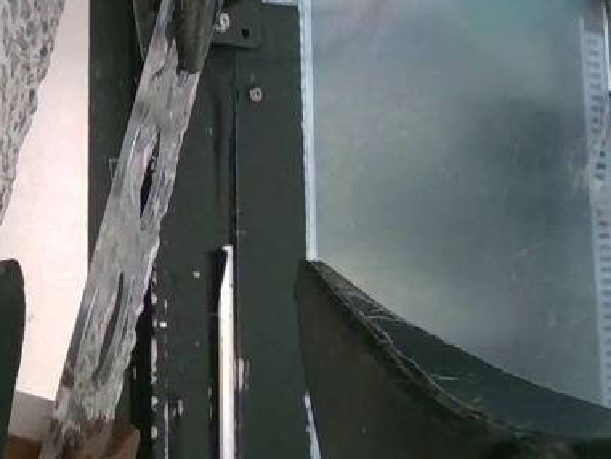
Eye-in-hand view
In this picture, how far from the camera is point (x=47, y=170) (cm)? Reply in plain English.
From the viewpoint of this photo, point (x=47, y=170) is 38.0 centimetres away.

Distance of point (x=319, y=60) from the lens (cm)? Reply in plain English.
The camera's distance to point (x=319, y=60) comes out to 51.2 centimetres.

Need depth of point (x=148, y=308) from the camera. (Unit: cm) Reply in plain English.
The camera depth at point (x=148, y=308) is 41.8 centimetres.

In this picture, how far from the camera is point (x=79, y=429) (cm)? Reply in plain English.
From where the picture was taken, point (x=79, y=429) is about 15.5 centimetres away.

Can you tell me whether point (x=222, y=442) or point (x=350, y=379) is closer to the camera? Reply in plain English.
Out of point (x=222, y=442) and point (x=350, y=379), closest to the camera is point (x=350, y=379).

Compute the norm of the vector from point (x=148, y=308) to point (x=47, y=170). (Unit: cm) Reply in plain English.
Point (x=148, y=308) and point (x=47, y=170) sit about 10.5 centimetres from each other.

